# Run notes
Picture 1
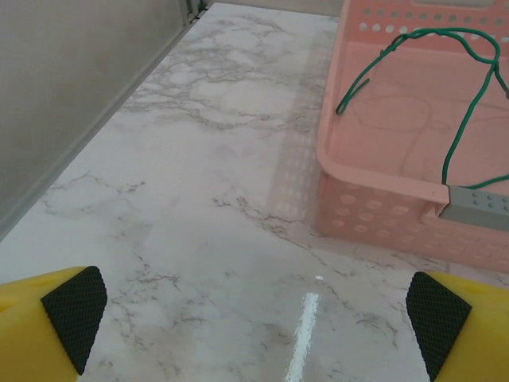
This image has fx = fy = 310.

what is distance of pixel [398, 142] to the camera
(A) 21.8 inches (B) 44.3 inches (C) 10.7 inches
C

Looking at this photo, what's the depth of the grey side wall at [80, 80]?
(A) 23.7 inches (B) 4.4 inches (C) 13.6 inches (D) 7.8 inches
C

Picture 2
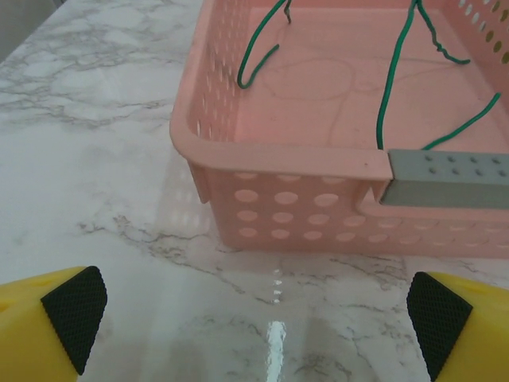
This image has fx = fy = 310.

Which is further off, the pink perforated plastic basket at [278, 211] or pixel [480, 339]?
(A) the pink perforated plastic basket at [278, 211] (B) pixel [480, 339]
A

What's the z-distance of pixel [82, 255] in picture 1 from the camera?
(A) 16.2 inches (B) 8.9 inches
B

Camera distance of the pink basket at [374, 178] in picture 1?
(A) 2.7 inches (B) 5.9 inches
B

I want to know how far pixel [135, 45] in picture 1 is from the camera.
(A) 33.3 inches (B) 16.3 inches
B

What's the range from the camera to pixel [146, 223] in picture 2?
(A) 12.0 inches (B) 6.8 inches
B

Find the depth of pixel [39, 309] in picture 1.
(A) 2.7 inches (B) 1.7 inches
A

